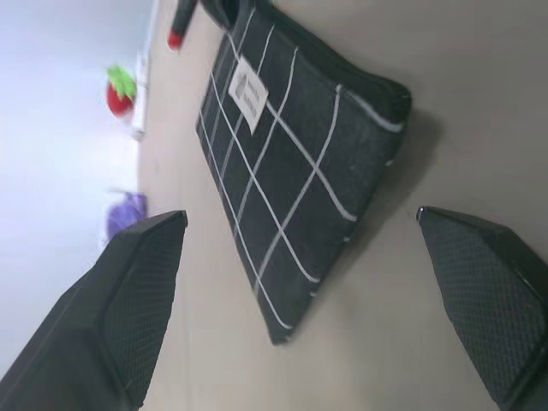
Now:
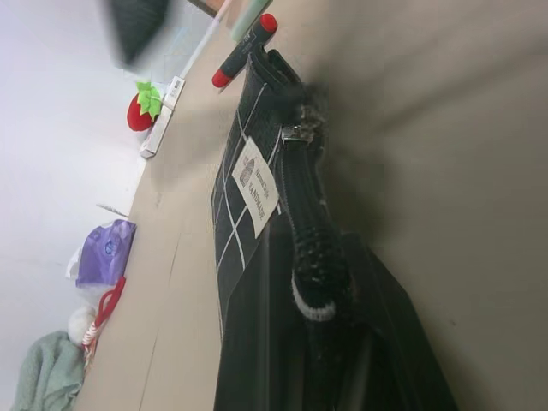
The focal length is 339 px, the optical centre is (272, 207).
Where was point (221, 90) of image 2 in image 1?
[178, 50]
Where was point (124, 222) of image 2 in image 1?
[135, 196]
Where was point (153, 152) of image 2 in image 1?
[142, 131]
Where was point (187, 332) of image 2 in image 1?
[201, 240]
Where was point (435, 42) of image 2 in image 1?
out of view
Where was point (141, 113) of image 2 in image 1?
[120, 98]
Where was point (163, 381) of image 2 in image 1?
[195, 282]
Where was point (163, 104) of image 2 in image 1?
[137, 83]
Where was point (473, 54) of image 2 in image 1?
out of view
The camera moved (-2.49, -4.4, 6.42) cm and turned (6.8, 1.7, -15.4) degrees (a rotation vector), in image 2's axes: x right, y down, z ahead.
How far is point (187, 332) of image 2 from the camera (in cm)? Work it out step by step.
In image 1: (201, 240)
Lens distortion: small
Without the rotation = (201, 240) rotated by (-6.8, -1.7, 15.4) degrees = (178, 259)
Disparity in y = 259 - 332 = -73 px
Pixels from centre = 259 - 207 = 52 px
Depth = (focal length * move down - pixels from centre * move ahead) / disparity = (339 * (-4.4) - 52 * 6.42) / (-73) = (-1491.6 - 333.84) / (-73) = -1825.44 / (-73) = 25.0 cm
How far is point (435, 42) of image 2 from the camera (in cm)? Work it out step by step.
In image 1: out of view, so can't triangulate
Depth by eye: about 13.7 cm
